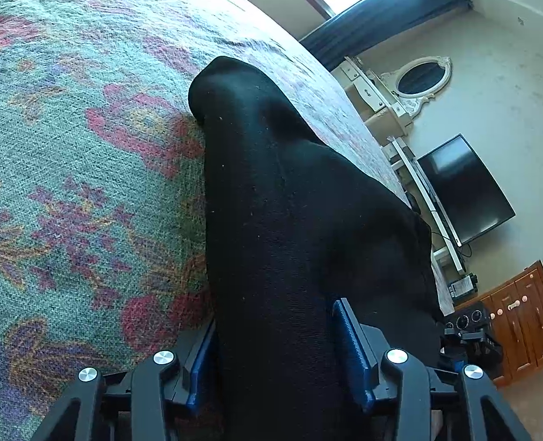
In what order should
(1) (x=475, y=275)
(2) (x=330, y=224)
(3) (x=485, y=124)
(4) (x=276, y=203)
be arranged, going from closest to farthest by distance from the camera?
(4) (x=276, y=203) < (2) (x=330, y=224) < (1) (x=475, y=275) < (3) (x=485, y=124)

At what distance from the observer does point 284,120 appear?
195 mm

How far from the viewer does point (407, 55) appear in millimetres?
2518

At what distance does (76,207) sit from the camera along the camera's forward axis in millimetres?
89

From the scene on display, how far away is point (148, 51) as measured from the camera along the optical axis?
185 millimetres

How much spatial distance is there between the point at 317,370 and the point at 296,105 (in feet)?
1.45

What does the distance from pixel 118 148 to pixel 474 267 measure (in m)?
2.24

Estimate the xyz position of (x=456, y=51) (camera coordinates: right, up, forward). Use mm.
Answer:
(2054, 1975, 2053)

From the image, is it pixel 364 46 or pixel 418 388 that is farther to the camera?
pixel 364 46

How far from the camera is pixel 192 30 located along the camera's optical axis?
28.8 centimetres

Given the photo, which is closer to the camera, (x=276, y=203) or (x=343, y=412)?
(x=343, y=412)

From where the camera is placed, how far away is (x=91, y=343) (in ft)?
0.23

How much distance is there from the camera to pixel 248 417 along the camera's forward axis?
0.07 meters

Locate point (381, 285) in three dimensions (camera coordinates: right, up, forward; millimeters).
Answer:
(77, -45, 174)

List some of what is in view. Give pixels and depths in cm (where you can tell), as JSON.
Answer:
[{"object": "wooden cabinet", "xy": [530, 317]}, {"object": "dark TV", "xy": [465, 189], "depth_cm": 162.9}, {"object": "floral bedspread", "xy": [51, 189], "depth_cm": 8.2}, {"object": "black pants", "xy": [292, 225], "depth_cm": 12.2}, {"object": "oval mirror", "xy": [421, 77]}]

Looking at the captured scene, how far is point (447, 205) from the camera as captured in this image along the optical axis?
1.71m

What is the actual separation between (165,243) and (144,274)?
20mm

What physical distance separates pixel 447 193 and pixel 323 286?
6.890ft
